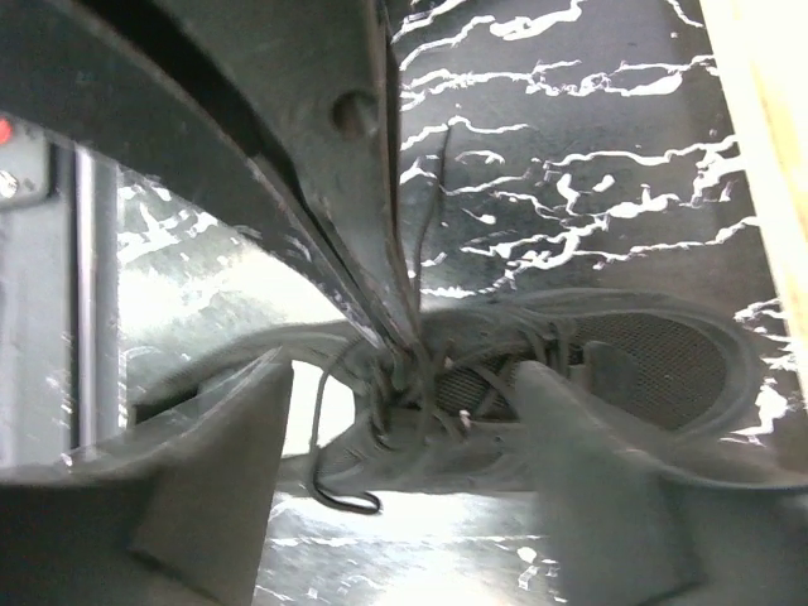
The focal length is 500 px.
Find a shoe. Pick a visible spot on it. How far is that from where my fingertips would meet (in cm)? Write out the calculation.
Where the fingertips would meet: pixel (403, 372), depth ≈ 14.9 cm
Shoe: pixel (658, 356), depth ≈ 20.1 cm
Ahead = object depth - fingertip depth = 20.1 - 14.9 = 5.2 cm
Right of the fingertips ≈ 10.3 cm
Down from the fingertips ≈ 0.0 cm
Distance = sqrt(ahead^2 + right^2 + down^2) = sqrt(5.2^2 + 10.3^2 + 0.0^2) = 11.5 cm
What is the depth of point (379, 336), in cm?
13.5
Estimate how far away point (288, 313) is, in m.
0.315
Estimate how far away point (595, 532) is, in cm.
9.2
